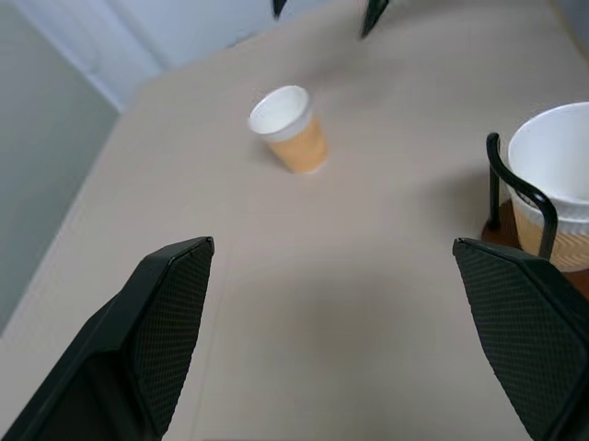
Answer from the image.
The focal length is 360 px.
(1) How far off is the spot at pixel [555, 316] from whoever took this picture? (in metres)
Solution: 0.063 m
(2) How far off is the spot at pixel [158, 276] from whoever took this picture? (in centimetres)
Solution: 7.0 cm
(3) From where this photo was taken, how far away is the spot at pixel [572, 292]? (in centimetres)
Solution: 6.6 cm
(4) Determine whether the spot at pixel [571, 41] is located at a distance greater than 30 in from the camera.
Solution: no
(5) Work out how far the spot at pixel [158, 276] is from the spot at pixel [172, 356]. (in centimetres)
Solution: 1.7 cm
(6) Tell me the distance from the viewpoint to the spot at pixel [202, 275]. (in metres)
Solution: 0.095 m
